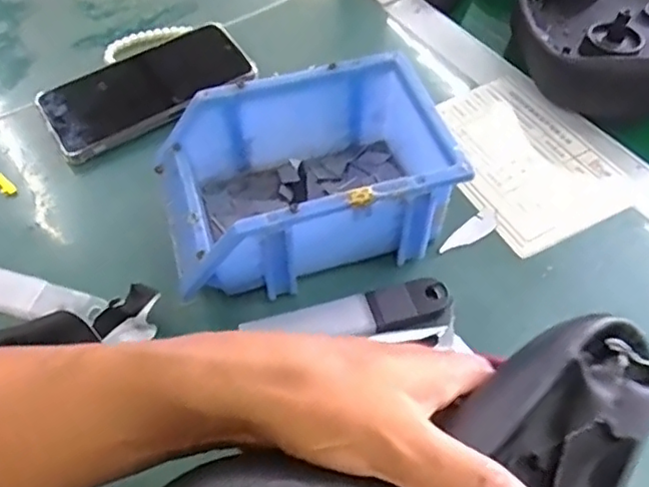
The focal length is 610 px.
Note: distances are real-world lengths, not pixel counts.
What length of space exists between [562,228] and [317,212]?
187 millimetres

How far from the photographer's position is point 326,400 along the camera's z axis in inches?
7.95

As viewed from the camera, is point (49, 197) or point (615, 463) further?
point (49, 197)

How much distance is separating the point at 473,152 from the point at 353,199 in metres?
0.162

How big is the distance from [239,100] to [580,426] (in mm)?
279

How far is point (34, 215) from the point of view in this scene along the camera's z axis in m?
0.428

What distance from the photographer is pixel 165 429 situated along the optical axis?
222mm

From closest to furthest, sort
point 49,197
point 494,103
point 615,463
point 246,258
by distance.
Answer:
point 615,463 → point 246,258 → point 49,197 → point 494,103

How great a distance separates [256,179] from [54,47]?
263 mm

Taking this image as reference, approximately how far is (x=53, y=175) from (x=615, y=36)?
0.436m

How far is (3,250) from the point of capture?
424 millimetres

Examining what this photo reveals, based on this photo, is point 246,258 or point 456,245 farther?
point 456,245

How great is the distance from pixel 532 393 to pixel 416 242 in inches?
6.68

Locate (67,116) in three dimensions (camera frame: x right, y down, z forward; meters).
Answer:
(-0.201, -0.099, 0.476)

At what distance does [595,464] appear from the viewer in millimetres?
241

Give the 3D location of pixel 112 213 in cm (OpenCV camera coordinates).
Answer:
(-15.6, -2.2, 44.8)

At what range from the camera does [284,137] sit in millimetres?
442

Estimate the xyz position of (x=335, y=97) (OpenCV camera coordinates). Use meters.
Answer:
(0.007, -0.101, 0.426)

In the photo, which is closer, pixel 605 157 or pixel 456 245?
pixel 456 245

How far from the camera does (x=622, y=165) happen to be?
1.499 feet

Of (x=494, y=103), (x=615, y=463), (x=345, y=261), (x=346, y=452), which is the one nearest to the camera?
(x=346, y=452)

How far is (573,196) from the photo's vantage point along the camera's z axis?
0.442m

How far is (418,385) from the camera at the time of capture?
0.752 feet
